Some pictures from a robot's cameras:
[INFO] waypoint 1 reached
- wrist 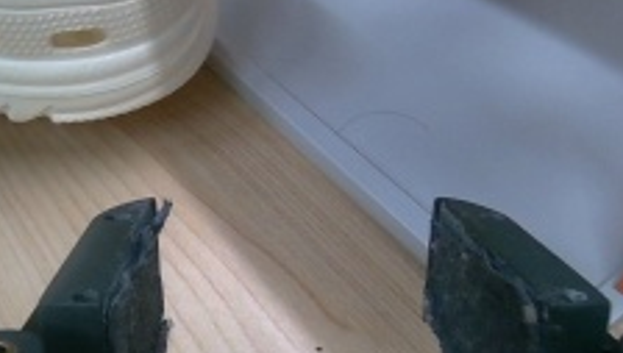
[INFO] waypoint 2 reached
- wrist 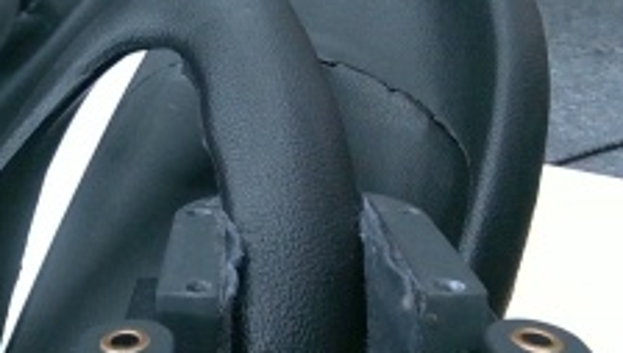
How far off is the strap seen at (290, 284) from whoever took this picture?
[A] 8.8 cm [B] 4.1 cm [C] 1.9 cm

A

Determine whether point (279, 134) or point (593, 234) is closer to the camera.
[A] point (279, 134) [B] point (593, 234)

A

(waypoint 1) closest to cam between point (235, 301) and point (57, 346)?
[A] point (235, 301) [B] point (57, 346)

B

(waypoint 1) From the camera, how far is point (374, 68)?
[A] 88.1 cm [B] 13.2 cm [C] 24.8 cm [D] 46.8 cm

C

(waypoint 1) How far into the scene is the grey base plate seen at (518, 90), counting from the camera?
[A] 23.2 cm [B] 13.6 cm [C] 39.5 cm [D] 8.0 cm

A

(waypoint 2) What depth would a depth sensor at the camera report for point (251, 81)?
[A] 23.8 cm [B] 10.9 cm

B

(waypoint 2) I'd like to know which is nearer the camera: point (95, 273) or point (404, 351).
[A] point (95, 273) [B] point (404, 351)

B

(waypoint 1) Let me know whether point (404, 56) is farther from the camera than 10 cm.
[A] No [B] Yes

B

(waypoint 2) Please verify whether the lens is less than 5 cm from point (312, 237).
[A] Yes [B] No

B

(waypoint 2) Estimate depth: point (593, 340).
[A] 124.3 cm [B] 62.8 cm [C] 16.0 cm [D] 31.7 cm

D

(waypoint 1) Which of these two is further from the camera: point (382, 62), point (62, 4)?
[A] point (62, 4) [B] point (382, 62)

B

